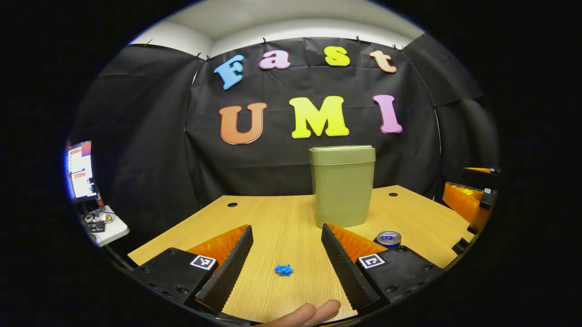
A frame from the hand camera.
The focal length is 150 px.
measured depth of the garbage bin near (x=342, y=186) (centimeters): 40.8
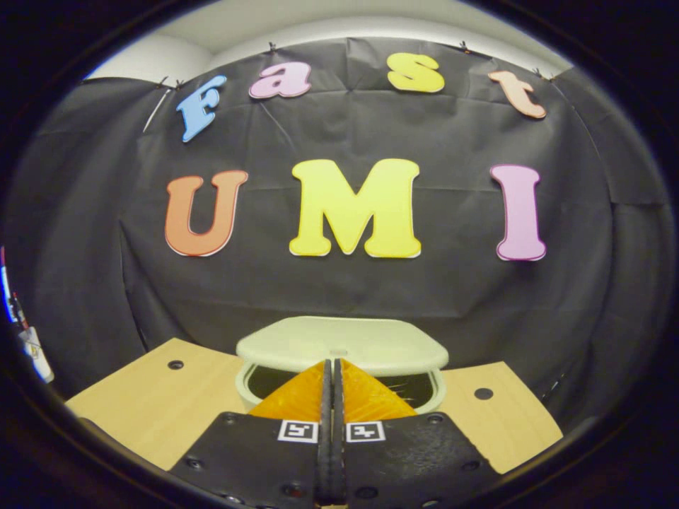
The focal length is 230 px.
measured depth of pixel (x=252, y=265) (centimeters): 60.5
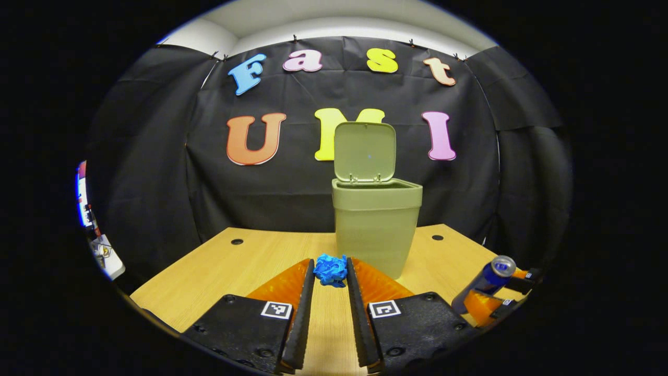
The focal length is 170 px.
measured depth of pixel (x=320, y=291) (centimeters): 35.3
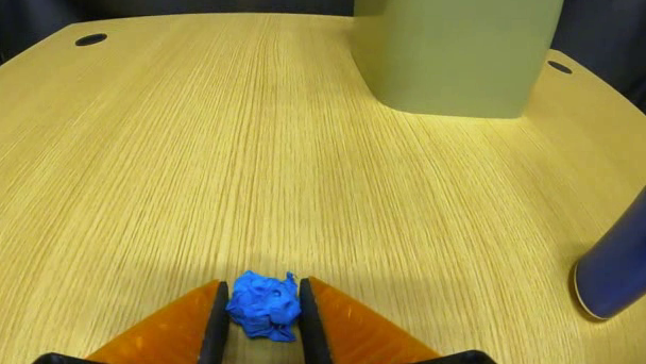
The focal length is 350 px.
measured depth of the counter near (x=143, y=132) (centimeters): 24.2
